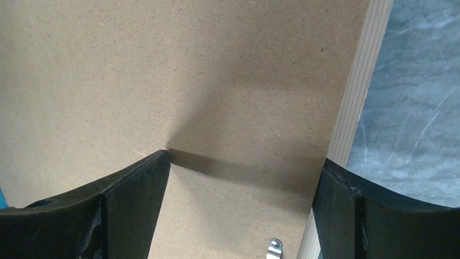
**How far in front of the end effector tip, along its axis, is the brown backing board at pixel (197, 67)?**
Approximately 0.02 metres.

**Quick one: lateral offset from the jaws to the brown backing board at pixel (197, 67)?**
Left by 0.02 metres.

